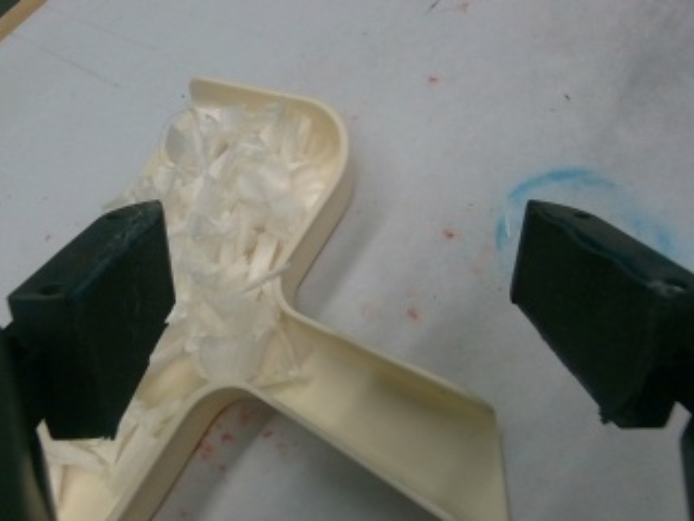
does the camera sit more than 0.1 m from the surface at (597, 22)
yes
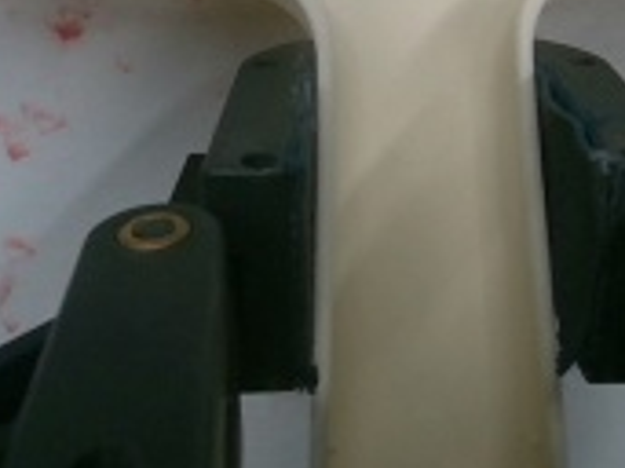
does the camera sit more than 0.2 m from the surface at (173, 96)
no
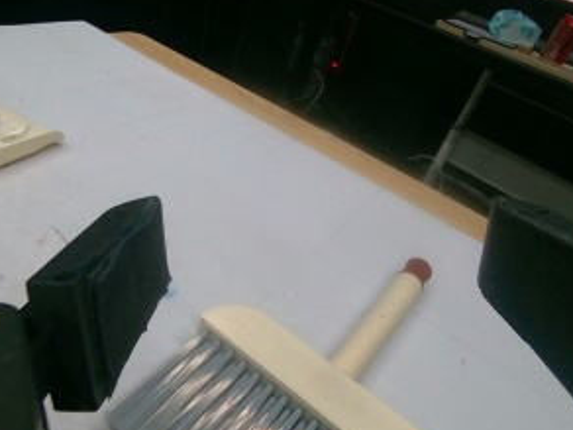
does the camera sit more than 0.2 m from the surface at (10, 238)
yes
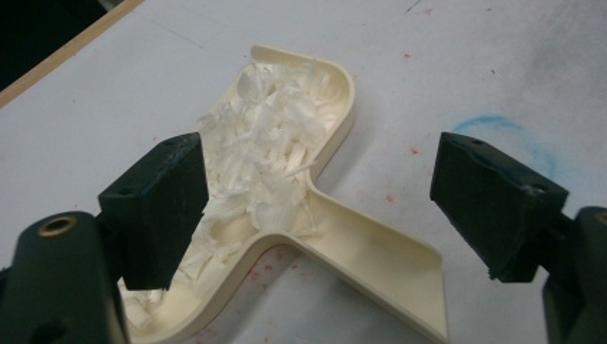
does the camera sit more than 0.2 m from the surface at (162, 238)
no
